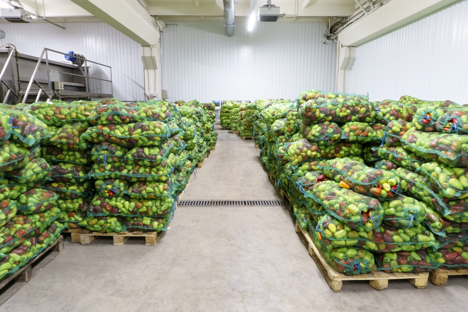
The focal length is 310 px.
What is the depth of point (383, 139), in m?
3.061
